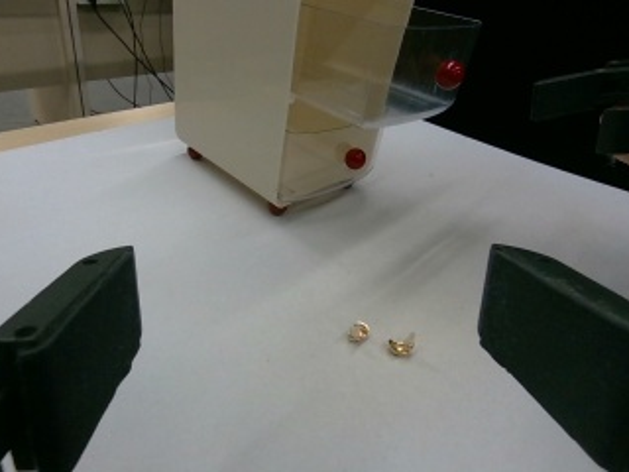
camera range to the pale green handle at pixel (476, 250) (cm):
can't see any pale green handle
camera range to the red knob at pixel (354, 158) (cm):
35.3
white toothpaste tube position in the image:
not in the image
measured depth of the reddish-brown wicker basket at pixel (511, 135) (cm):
not in this picture
